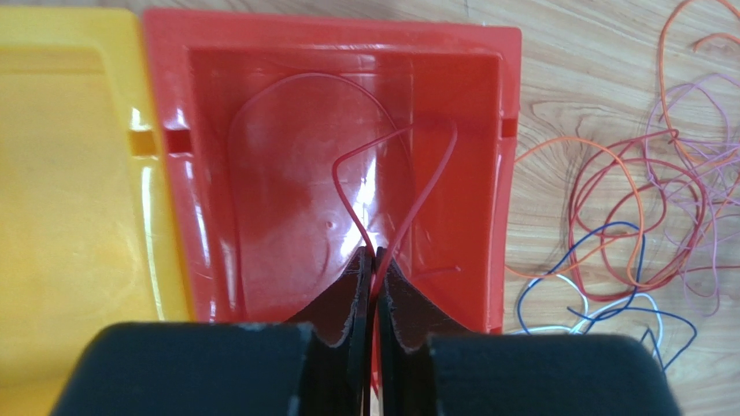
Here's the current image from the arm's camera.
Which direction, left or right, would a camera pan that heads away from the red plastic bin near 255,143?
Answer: Right.
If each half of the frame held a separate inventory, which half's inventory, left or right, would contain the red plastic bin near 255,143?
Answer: Left.
